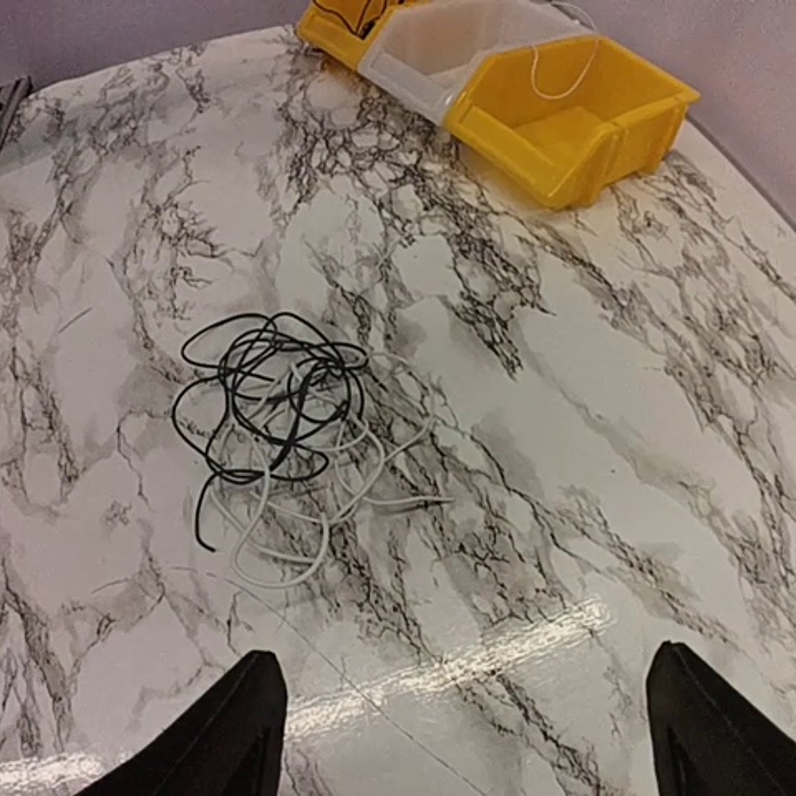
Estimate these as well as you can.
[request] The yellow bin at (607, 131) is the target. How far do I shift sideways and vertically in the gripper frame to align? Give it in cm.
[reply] 9.8 cm right, 9.3 cm up.
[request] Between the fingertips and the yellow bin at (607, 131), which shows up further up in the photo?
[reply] The yellow bin at (607, 131).
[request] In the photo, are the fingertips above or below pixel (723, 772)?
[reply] Above.
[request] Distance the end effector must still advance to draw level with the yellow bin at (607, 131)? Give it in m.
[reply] About 0.331 m.
